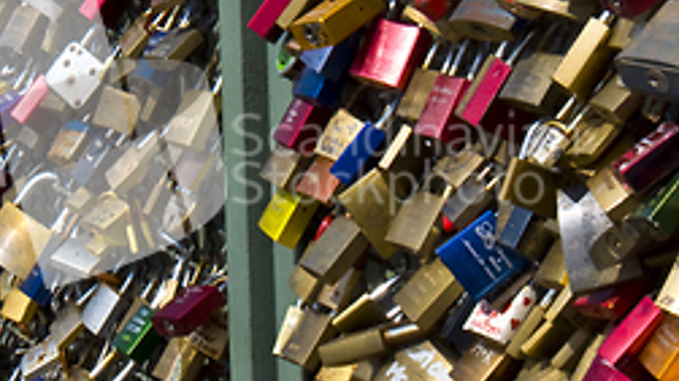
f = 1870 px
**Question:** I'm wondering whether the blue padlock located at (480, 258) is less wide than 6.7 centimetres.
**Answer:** Yes.

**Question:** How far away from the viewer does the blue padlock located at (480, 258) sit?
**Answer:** Around 115.1 centimetres.

